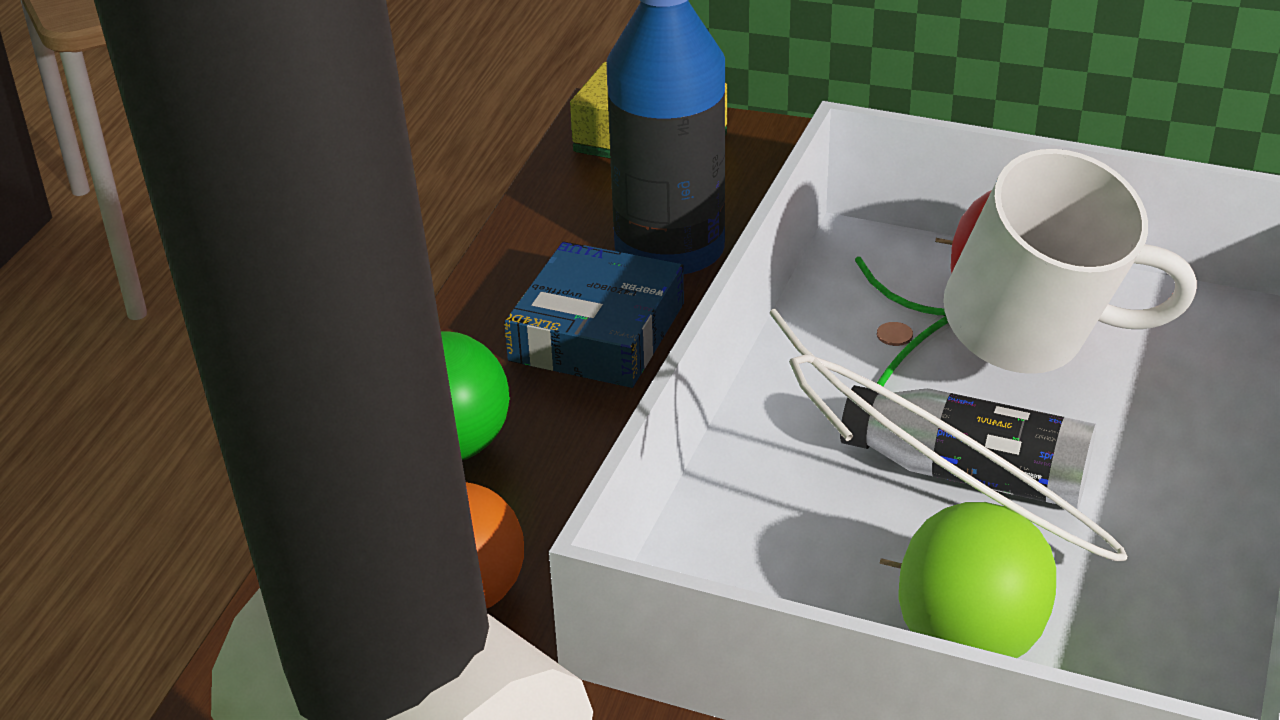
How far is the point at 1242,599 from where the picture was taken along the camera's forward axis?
80.1 centimetres

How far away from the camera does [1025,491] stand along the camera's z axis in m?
0.841

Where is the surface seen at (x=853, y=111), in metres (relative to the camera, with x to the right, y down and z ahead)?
(0.124, -0.144, 1.017)

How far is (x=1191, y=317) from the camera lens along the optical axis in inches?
38.21

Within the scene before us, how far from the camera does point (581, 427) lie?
91.6cm

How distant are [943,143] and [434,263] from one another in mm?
1699

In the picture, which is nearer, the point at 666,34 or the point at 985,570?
the point at 985,570

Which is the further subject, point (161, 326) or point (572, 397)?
point (161, 326)

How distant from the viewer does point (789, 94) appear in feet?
4.715

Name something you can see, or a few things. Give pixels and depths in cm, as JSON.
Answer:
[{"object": "coin", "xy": [894, 333], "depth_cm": 96.4}]

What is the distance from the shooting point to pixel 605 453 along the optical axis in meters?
0.899

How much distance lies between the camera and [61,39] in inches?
89.09

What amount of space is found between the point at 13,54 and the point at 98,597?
1475 mm

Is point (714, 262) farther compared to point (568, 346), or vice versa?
point (714, 262)

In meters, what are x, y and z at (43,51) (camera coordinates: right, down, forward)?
(-0.904, -0.467, 2.657)

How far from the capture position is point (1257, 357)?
0.941 metres

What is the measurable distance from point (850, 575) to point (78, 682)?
4.627 feet

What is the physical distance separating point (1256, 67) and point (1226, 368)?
0.456 meters
